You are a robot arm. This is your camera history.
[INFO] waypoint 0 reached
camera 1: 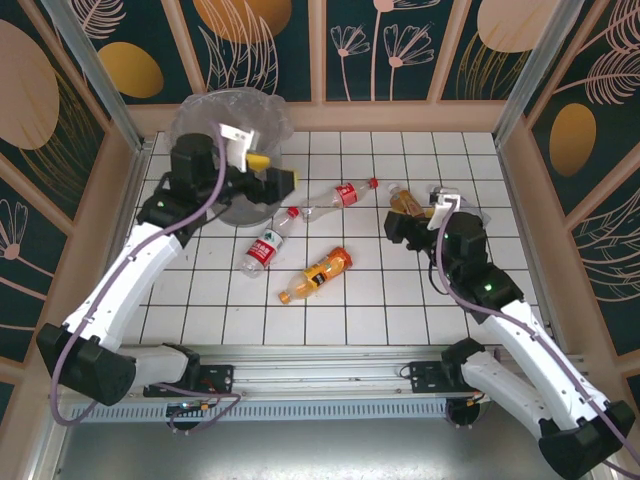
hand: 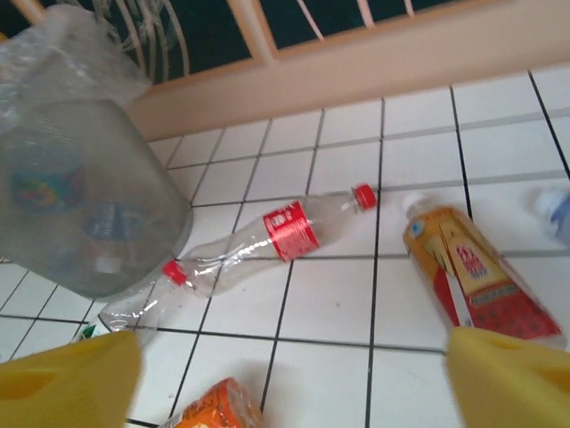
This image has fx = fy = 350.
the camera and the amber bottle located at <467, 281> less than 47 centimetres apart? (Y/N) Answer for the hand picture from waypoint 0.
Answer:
Y
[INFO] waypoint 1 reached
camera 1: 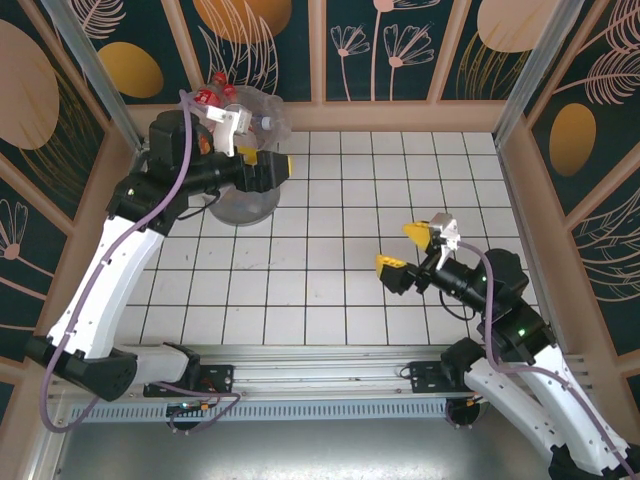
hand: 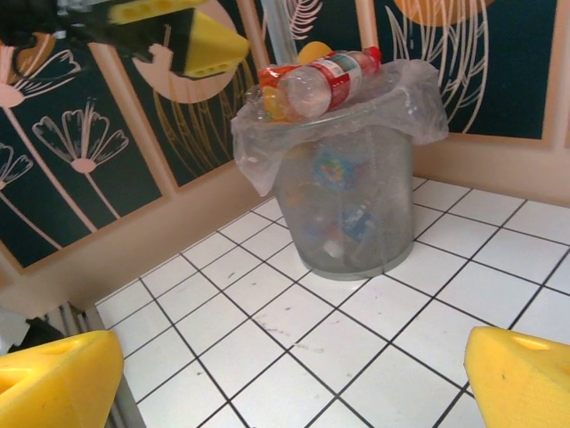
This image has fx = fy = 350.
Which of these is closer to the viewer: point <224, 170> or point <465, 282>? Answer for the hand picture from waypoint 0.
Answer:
point <465, 282>
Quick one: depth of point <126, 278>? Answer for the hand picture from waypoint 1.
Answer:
roughly 81.6 centimetres
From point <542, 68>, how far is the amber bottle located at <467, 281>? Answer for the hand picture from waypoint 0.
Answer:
roughly 39.5 centimetres
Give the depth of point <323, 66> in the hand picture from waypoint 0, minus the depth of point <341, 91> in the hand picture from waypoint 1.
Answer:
11.5 centimetres
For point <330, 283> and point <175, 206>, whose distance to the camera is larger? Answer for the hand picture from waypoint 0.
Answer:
point <175, 206>
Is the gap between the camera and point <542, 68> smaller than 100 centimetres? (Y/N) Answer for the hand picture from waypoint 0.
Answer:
Y
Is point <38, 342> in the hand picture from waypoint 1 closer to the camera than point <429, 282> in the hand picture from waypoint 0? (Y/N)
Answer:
N
